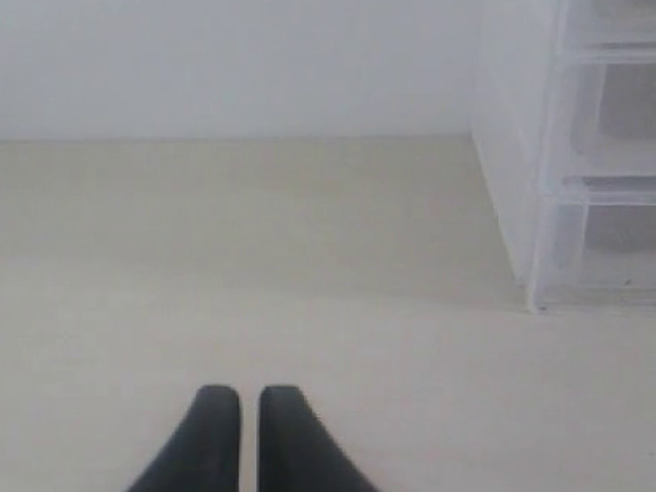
lens-to-spot at (x=465, y=282) distance:
483 mm
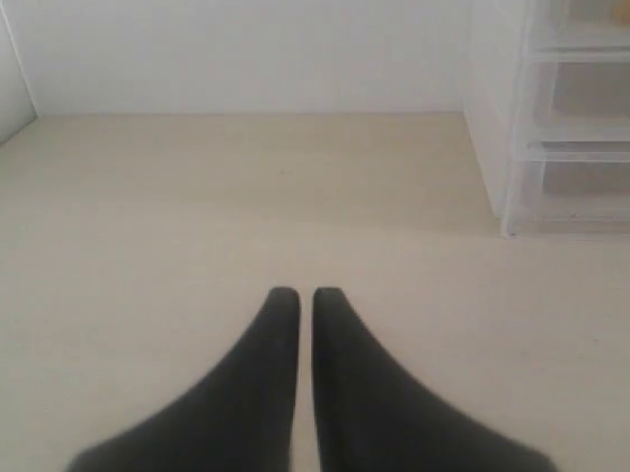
lens-to-spot at (x=113, y=169) distance:
570 mm
